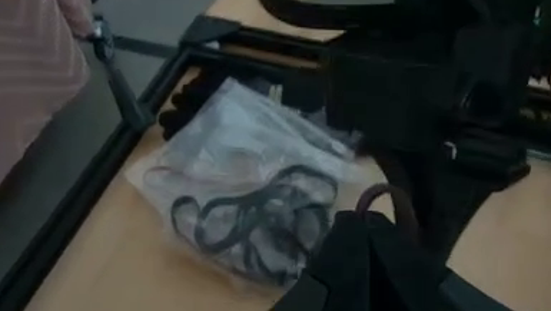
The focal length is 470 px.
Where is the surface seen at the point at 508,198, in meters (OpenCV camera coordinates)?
(0.241, 0.044, 0.455)

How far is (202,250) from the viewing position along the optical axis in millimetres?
396

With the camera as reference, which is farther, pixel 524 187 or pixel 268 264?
pixel 524 187

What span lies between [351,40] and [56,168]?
1317 millimetres

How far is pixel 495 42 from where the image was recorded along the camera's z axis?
0.159 meters

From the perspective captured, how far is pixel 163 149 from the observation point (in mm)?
468

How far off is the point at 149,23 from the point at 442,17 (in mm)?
1854

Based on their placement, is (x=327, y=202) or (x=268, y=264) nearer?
(x=268, y=264)

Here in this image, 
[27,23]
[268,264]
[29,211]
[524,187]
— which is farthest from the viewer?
[29,211]

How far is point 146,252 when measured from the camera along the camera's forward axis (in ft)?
1.393

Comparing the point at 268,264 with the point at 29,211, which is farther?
the point at 29,211

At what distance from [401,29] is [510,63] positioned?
45 mm

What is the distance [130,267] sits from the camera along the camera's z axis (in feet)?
1.367

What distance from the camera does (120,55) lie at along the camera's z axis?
1.741m

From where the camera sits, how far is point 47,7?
3.659 feet

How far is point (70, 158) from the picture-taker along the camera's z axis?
135.1 centimetres

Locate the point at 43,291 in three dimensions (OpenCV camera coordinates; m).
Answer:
(-0.191, 0.113, 0.405)

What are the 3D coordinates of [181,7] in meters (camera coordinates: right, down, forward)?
(-0.382, -0.607, 1.945)

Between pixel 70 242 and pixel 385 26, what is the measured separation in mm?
366

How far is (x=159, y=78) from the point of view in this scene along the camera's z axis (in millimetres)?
547

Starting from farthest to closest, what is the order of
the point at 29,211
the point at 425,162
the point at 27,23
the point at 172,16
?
the point at 172,16 > the point at 29,211 > the point at 27,23 > the point at 425,162

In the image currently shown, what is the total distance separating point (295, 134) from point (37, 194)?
102.6 centimetres

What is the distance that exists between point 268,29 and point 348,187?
0.279m
